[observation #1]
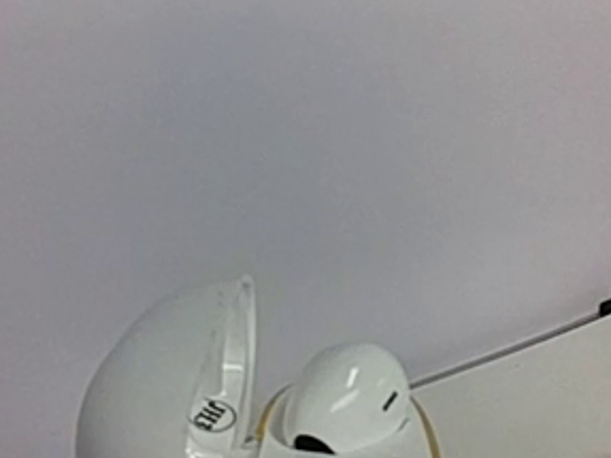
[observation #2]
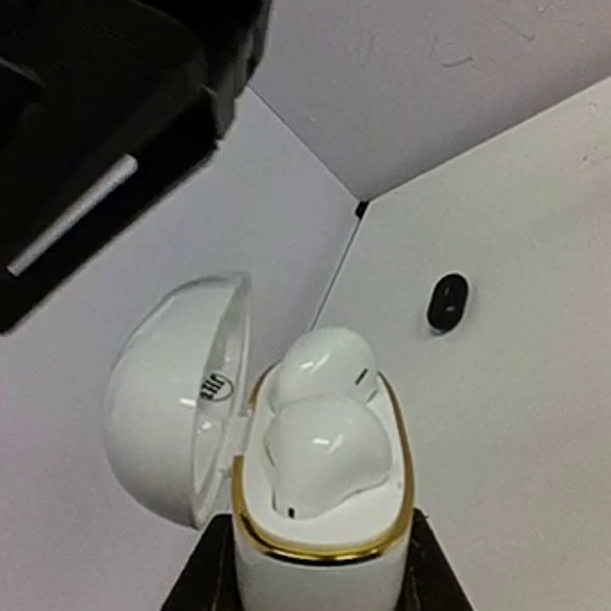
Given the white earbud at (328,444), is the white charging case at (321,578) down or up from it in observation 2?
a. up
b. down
b

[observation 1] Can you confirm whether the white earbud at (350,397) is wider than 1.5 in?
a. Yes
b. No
b

